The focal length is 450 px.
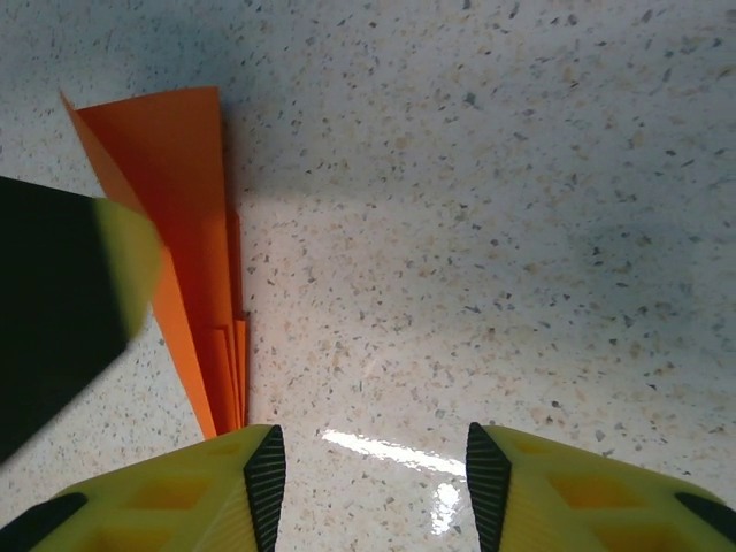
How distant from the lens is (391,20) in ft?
0.521

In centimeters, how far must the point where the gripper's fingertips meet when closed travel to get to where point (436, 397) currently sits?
6.7

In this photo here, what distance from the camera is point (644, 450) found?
0.415ft

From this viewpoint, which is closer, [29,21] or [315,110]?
[315,110]

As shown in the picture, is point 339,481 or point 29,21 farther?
point 29,21

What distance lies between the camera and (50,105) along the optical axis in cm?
26.7

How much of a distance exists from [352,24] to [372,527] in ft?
0.621

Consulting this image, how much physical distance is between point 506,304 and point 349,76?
10.1cm

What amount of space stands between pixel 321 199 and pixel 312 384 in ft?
0.242

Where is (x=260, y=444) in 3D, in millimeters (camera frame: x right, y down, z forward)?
(-19, 29, 79)

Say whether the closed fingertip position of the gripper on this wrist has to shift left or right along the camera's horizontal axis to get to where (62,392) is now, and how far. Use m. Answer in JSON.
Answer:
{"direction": "left", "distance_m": 0.066}

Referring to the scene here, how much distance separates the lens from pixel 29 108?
27.8cm

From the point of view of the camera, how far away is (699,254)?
11.9cm

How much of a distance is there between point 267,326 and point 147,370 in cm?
8.6

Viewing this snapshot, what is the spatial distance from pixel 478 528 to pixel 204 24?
0.223m

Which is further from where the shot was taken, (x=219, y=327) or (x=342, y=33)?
(x=219, y=327)

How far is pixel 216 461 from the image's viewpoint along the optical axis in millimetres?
73

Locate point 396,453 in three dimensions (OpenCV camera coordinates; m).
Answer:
(0.010, 0.063, 0.164)

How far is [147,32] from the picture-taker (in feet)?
0.728

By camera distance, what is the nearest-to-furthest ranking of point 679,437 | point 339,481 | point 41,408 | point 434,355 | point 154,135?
1. point 41,408
2. point 679,437
3. point 434,355
4. point 339,481
5. point 154,135

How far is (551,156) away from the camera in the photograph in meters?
0.135

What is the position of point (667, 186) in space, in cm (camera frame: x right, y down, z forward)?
(8.1, -2.6, 12.2)

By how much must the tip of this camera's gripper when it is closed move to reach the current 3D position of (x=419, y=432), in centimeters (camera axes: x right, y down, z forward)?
(1.6, 1.9, 6.6)

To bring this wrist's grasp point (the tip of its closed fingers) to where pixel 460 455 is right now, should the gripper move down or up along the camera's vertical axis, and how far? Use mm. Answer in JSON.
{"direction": "down", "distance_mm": 25}

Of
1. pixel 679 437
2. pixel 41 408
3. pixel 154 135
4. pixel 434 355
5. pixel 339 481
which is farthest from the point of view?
pixel 154 135

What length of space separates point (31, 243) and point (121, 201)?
103 mm

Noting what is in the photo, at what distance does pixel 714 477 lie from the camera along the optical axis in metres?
0.119
